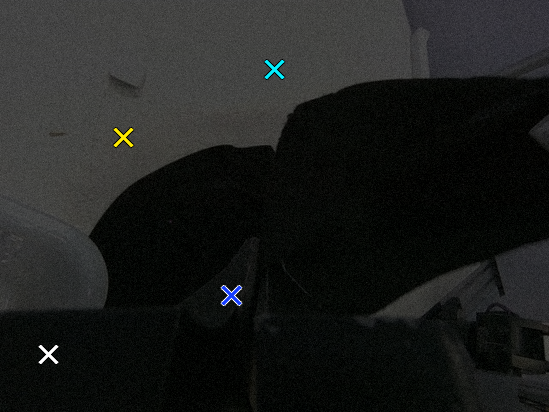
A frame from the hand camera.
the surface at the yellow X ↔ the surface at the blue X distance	27.6 centimetres
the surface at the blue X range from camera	8.6 centimetres
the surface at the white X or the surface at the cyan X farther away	the surface at the cyan X
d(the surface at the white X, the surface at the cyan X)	46.3 centimetres
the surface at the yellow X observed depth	31.3 centimetres
